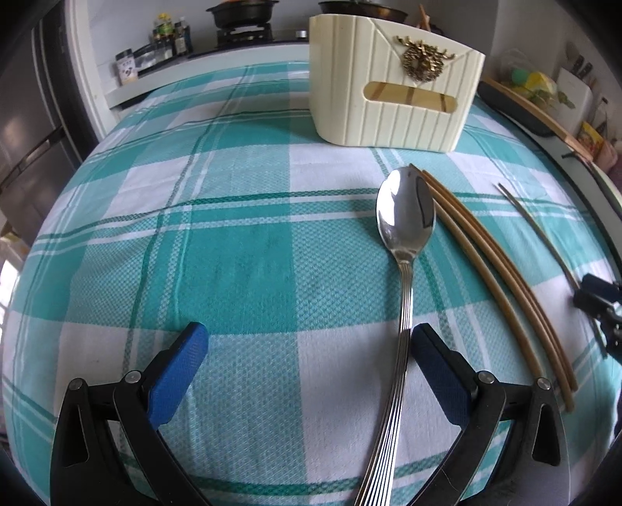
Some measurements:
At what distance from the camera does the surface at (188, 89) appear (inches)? 14.7
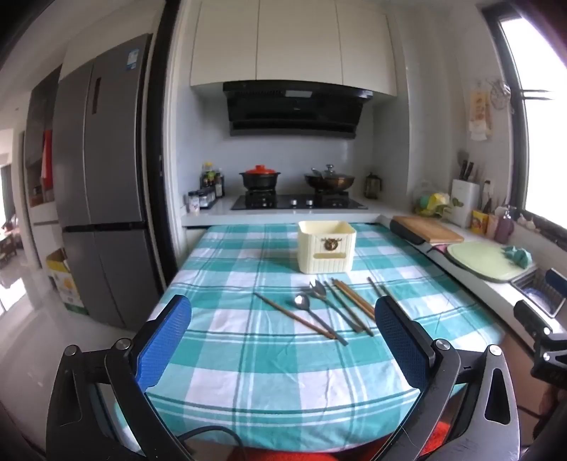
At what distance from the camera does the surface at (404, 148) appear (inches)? 43.1
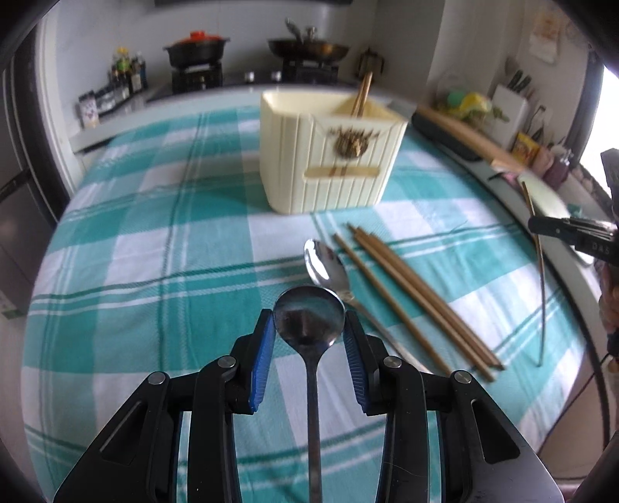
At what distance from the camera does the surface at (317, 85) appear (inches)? 24.9
